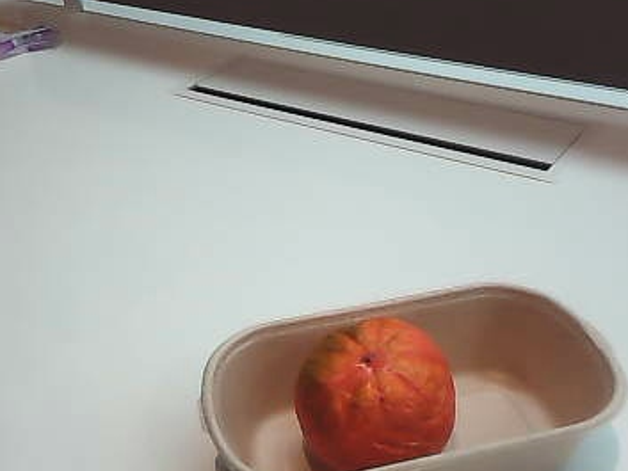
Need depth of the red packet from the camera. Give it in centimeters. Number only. not in this picture
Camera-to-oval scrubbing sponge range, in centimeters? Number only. not in the image
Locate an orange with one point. (374, 395)
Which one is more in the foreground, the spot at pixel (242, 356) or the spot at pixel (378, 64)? spot at pixel (242, 356)
